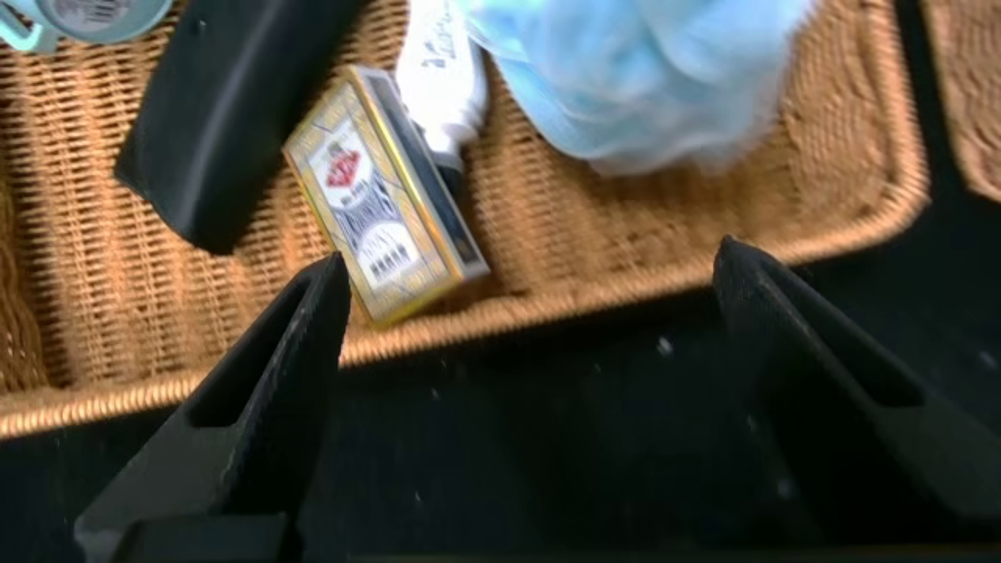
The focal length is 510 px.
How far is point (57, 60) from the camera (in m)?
0.248
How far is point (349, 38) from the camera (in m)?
0.239
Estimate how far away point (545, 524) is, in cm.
24.6
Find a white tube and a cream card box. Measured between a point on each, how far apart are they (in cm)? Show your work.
White tube: at (438, 63), depth: about 21.1 cm
Cream card box: at (383, 196), depth: about 20.7 cm
Gap across the image: about 6.0 cm
Depth gap = 21.1 - 20.7 = 0.4 cm
Distance = sqrt(gap across the image^2 + depth gap^2) = sqrt(6.0^2 + 0.4^2) = 6.0 cm
